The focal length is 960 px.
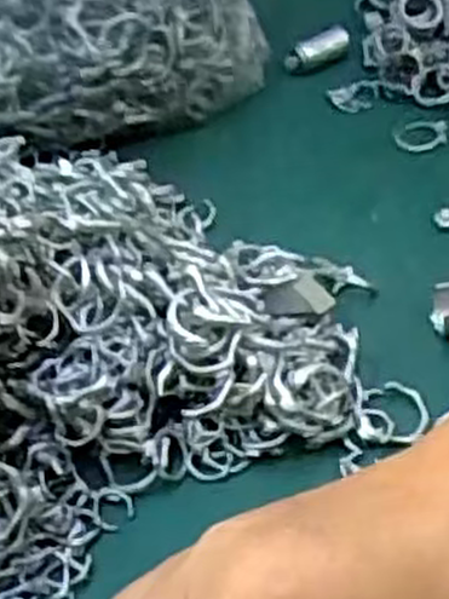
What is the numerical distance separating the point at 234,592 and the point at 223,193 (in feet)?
0.813

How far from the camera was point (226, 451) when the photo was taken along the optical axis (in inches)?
12.69

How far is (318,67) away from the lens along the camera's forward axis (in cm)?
48.3

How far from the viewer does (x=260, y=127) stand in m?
0.465

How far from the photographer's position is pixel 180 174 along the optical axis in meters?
0.432

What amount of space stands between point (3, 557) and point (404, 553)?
0.137 meters

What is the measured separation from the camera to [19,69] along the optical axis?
1.383 feet

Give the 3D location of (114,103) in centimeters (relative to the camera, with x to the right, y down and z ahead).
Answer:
(-4.8, -8.4, 43.5)

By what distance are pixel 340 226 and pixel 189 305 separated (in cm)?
11.2

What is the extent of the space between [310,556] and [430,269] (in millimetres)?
199

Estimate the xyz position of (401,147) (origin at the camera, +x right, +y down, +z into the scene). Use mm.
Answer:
(78, -66, 439)

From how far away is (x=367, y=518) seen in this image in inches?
8.77

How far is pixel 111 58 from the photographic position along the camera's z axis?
1.365 ft

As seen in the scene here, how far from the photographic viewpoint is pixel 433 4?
0.500m

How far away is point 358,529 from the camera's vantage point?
21.8cm

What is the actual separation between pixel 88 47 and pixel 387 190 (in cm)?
13.7

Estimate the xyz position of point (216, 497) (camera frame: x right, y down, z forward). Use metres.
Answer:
(-0.003, 0.067, 0.319)
